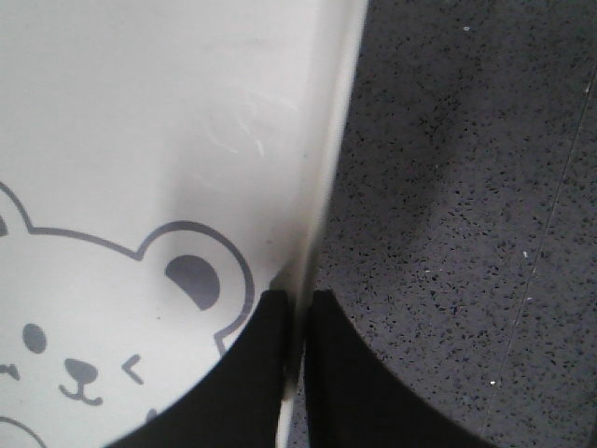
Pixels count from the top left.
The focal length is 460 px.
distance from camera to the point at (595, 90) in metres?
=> Approximately 0.251 m.
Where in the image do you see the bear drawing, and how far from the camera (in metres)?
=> (113, 327), 0.163 m
